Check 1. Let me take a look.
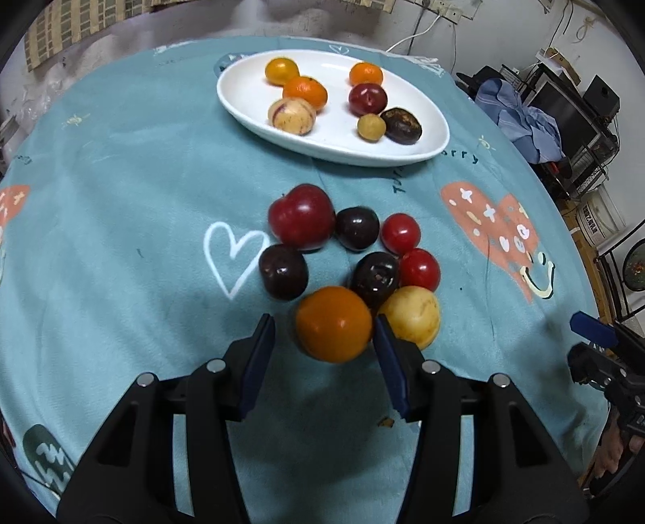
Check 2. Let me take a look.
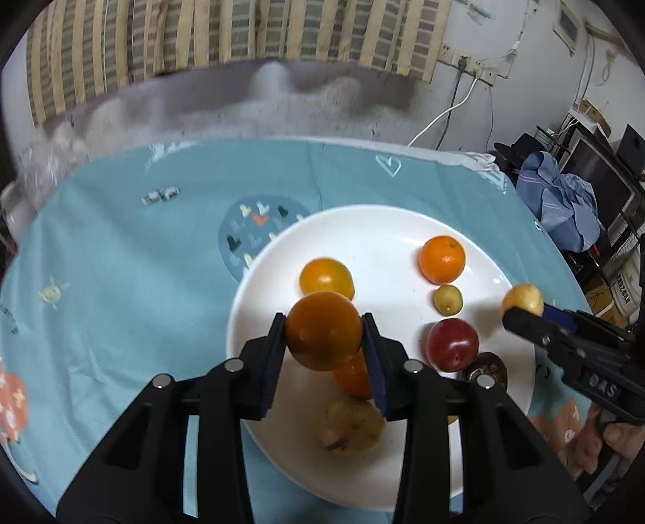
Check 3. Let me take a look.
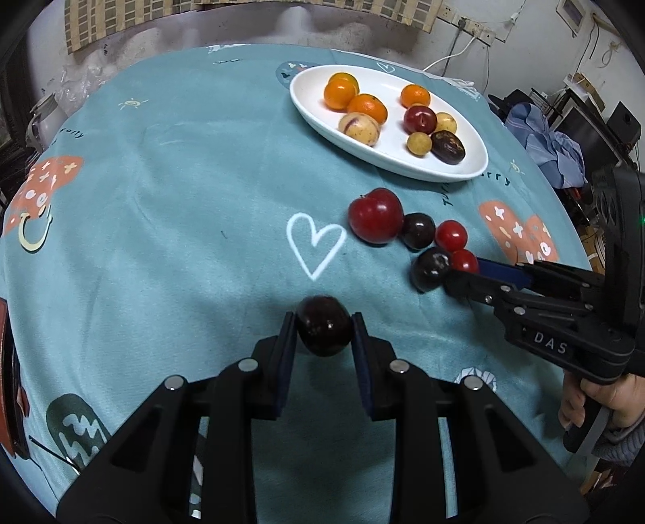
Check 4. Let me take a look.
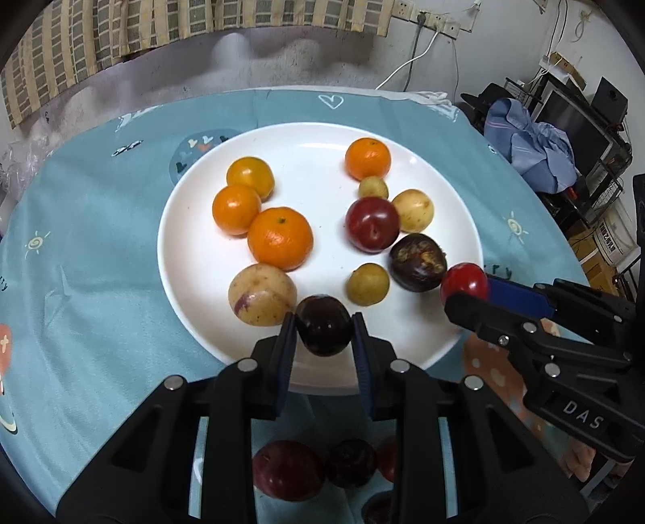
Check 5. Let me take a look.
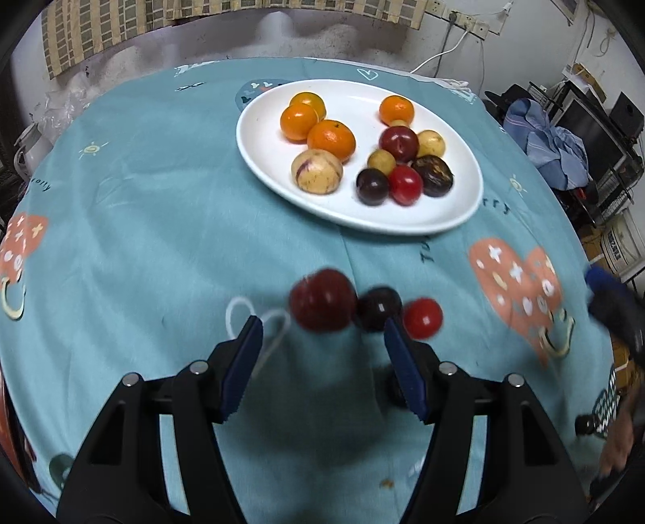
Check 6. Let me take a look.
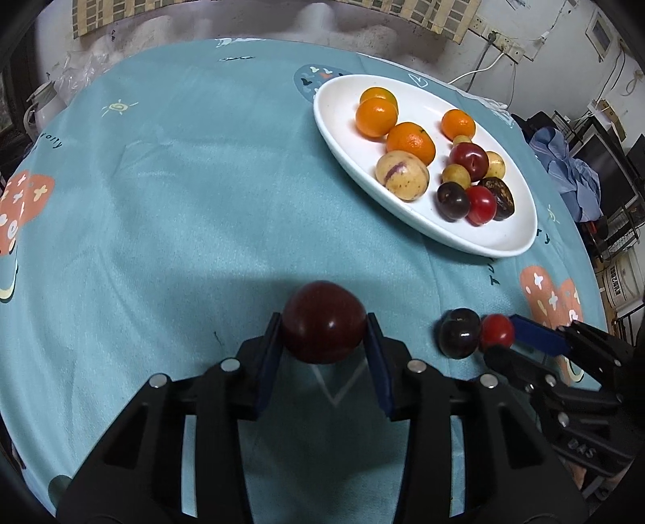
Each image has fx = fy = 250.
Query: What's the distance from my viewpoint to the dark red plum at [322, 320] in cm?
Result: 9.9
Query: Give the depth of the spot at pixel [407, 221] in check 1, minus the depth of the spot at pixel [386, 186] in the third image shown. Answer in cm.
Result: -5.5
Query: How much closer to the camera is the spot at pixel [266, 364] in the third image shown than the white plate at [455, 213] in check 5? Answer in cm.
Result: 10.8
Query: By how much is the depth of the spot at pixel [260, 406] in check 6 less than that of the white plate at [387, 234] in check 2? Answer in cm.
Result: 17.2
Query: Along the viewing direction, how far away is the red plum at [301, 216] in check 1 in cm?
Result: 13.3
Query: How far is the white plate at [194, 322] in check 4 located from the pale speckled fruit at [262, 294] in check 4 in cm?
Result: 4.3
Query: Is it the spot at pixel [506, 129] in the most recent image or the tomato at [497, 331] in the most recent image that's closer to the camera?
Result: tomato at [497, 331] in the most recent image
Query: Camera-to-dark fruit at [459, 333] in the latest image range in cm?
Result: 12.3
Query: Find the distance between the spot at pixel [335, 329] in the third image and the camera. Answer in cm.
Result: 10.7
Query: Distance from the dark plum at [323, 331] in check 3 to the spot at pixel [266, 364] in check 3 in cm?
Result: 3.3
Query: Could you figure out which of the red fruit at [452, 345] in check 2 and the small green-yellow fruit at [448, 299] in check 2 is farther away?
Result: small green-yellow fruit
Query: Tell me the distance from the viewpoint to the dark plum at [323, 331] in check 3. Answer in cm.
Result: 10.6
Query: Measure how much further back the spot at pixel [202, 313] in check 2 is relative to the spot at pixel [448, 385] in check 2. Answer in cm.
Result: 10.5
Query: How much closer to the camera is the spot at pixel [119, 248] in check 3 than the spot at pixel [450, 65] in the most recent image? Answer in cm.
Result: 55.2
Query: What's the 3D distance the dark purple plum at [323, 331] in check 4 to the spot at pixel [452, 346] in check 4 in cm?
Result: 8.5
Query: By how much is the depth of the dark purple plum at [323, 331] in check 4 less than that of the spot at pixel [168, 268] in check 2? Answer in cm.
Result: 8.4
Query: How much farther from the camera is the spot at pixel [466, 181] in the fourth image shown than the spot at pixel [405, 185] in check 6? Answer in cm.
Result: 10.6
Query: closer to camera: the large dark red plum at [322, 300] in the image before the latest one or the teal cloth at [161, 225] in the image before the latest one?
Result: large dark red plum
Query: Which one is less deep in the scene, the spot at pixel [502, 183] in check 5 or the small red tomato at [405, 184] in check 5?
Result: small red tomato at [405, 184] in check 5
